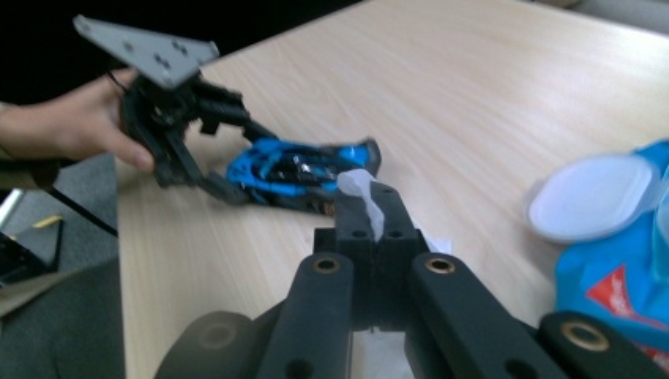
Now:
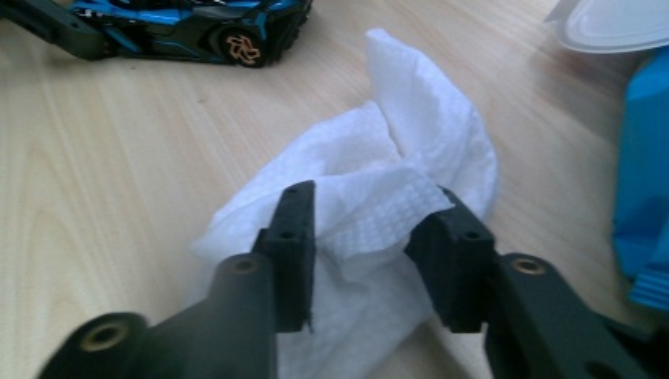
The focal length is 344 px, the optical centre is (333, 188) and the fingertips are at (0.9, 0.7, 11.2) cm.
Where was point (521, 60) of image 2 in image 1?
[508, 223]
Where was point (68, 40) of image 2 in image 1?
[229, 197]
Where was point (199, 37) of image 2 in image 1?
[307, 201]
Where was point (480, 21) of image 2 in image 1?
[482, 191]
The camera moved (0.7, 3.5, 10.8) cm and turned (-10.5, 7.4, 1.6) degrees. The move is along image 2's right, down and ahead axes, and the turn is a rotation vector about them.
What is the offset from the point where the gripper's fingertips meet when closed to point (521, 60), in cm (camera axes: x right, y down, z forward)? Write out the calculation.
Match in image 1: (508, 223)
Lens distortion: small
With the camera's turn undone = (508, 223) rotated by (10.5, -7.4, -1.6) degrees = (455, 155)
Parallax in y = 155 - 60 = 95 px
Pixels from centre = 155 - 188 = -33 px
Depth = (focal length * move down - pixels from centre * move ahead) / parallax = (344 * 3.5 - (-33) * 10.8) / 95 = (1204 - (-356.4)) / 95 = 1560.4 / 95 = 16.4 cm
Right of the camera = (x - centre x) * depth / focal length = (521 - 333) * 16.4 / 344 = 9.0 cm
Down from the camera = (y - centre y) * depth / focal length = (60 - 188) * 16.4 / 344 = -6.1 cm
From the fingertips = (right, down, depth) - fingertips = (9.0, -6.1, 16.4) - (0.9, 0.7, 11.2) = (8.1, -6.8, 5.2) cm
Is that point where the fingertips would close? no
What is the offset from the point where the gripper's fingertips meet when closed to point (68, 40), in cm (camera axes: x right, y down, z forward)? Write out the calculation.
Match in image 1: (229, 197)
Lens distortion: small
With the camera's turn undone = (229, 197) rotated by (10.5, -7.4, -1.6) degrees = (176, 136)
Parallax in x = 176 - 68 = 108 px
Pixels from centre = 176 - 333 = -157 px
Depth = (focal length * move right - pixels from centre * move ahead) / parallax = (344 * 0.7 - (-157) * 10.8) / 108 = (240.8 - (-1695.6)) / 108 = 1936.4 / 108 = 17.9 cm
Right of the camera ~ -13.9 cm
Down from the camera ~ -7.9 cm
From the fingertips = (right, down, depth) - fingertips = (-13.9, -7.9, 17.9) - (0.9, 0.7, 11.2) = (-14.8, -8.6, 6.7) cm
Is that point where the fingertips would close? no
